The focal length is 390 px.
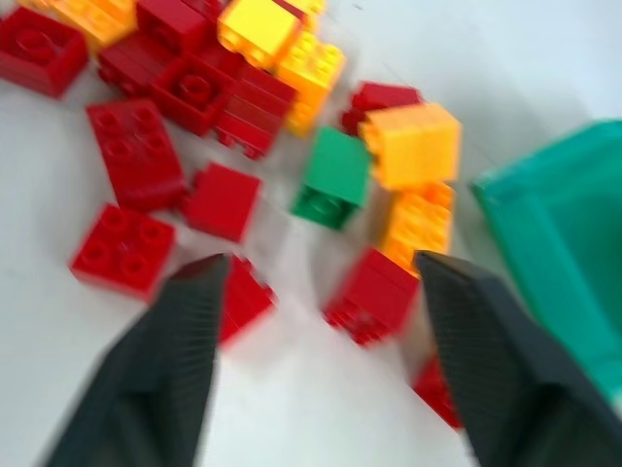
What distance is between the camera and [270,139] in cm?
17.8

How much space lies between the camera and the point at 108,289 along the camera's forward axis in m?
0.146

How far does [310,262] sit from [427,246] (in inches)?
2.15

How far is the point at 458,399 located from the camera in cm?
7.9

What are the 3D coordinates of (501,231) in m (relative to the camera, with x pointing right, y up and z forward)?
(0.101, 0.001, 0.197)

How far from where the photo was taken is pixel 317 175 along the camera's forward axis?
16.8 cm

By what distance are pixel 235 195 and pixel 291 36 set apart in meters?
0.088

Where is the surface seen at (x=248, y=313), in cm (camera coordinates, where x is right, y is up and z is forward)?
(-2.2, -3.0, 14.4)

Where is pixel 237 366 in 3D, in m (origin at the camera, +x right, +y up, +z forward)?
(-0.027, -0.053, 0.153)

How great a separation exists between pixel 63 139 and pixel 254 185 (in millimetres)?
87

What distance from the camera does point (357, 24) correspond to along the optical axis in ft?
0.850

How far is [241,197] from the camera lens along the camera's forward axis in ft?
0.543

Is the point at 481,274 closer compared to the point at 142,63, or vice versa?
the point at 481,274

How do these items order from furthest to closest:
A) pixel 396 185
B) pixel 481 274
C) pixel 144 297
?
pixel 396 185, pixel 144 297, pixel 481 274

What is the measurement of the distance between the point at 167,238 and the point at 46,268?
0.160 feet

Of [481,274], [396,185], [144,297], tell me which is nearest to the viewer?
[481,274]

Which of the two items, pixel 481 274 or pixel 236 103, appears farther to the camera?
pixel 236 103

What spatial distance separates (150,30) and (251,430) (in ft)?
0.605

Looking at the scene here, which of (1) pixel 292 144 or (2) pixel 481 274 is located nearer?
(2) pixel 481 274

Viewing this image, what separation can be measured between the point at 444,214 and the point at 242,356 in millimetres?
114

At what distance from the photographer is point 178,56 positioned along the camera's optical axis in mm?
182

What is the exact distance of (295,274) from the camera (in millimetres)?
174

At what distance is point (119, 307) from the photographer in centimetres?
14.6
